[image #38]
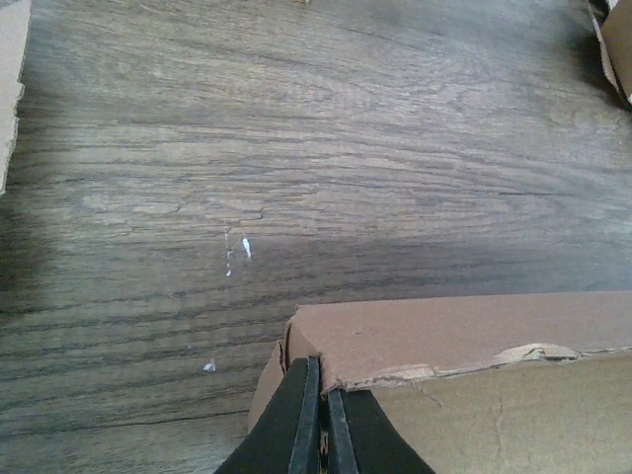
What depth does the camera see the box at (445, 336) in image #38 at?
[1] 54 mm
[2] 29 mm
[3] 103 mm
[3]
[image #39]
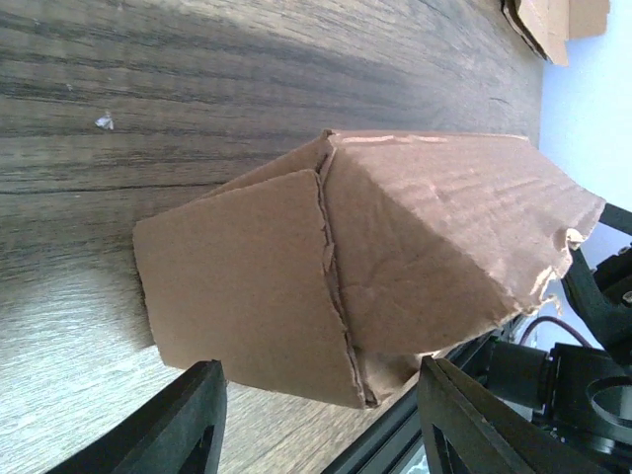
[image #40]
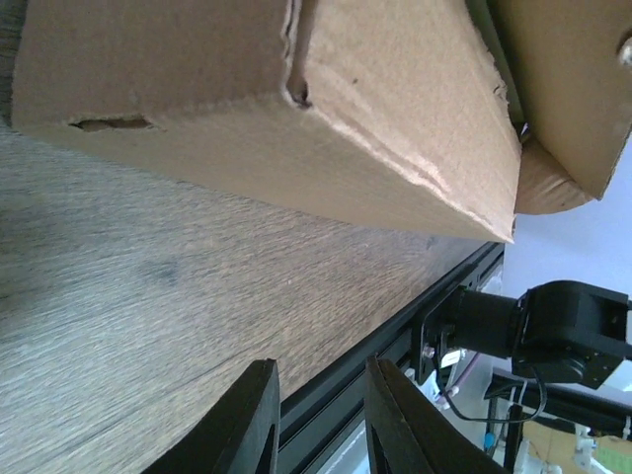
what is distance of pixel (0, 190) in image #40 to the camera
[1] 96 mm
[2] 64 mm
[1]
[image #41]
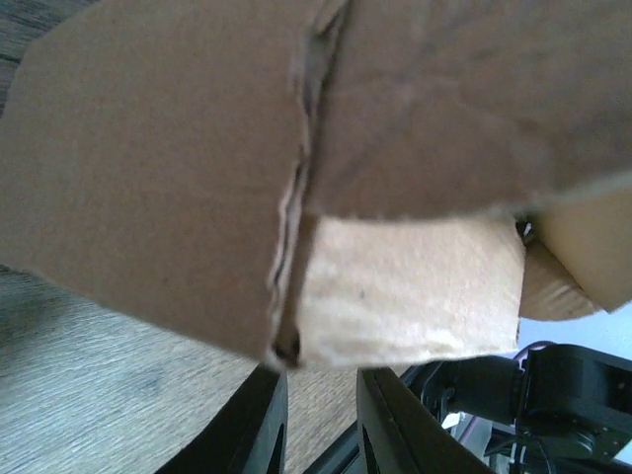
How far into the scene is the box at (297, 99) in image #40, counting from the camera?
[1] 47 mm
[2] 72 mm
[1]
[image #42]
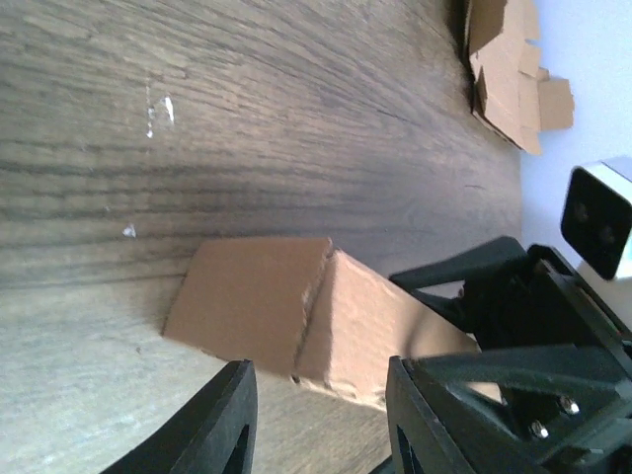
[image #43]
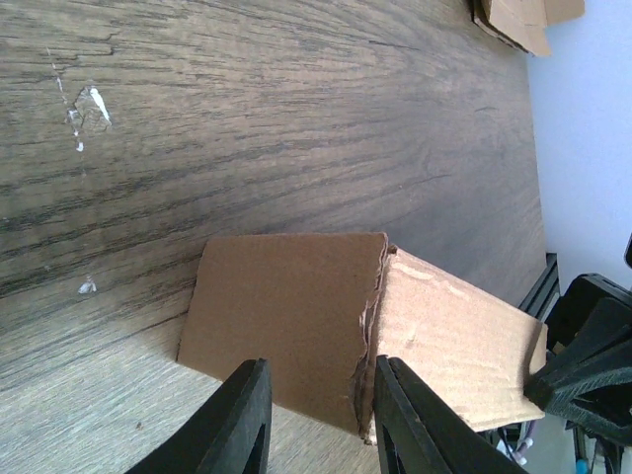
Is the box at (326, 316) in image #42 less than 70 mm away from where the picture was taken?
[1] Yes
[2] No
[2]
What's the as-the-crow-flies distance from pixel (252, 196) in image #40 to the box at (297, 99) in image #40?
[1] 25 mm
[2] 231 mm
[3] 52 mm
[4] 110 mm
[4]
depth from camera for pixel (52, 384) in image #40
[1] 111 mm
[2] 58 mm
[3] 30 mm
[1]
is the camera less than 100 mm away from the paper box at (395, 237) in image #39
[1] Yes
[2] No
[1]
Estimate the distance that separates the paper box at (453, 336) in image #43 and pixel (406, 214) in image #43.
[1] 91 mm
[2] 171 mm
[2]
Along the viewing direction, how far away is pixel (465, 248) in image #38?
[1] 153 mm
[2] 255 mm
[2]
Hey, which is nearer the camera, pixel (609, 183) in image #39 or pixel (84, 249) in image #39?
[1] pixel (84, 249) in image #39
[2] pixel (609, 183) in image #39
[1]
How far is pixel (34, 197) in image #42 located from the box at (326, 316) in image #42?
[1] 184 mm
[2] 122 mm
[2]
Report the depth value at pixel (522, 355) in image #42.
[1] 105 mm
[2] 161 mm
[2]
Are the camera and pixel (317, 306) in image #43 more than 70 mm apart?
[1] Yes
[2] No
[1]
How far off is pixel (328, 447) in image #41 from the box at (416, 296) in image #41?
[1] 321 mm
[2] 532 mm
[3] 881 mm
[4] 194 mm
[4]
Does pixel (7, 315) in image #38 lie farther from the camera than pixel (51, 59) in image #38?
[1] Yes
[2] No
[2]
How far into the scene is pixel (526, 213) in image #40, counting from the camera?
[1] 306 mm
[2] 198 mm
[2]
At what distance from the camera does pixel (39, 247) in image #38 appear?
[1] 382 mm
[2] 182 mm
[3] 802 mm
[2]
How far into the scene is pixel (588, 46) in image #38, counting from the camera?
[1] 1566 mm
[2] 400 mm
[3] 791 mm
[2]
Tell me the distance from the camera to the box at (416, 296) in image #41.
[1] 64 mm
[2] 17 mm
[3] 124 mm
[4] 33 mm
[1]
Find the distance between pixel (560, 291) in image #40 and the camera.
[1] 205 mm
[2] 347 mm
[2]
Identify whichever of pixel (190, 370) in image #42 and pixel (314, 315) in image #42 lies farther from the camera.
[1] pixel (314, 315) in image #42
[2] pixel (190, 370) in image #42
[2]
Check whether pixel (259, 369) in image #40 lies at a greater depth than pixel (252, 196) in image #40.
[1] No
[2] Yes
[1]
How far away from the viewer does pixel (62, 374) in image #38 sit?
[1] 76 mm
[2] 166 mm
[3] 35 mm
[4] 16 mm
[2]
